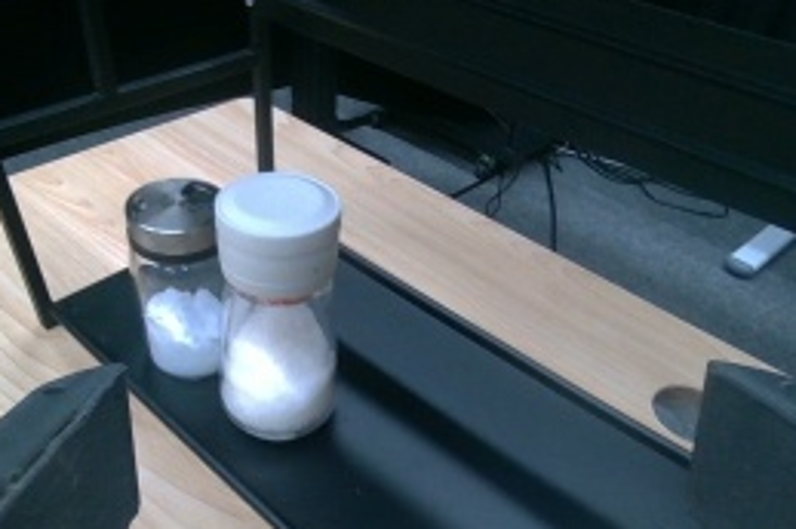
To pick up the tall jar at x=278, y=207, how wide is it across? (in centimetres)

4.9

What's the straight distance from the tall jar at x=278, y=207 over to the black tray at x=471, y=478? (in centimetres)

17.7

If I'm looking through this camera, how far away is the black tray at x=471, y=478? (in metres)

0.359

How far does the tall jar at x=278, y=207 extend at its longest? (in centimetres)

13.7

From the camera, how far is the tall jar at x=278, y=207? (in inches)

11.5

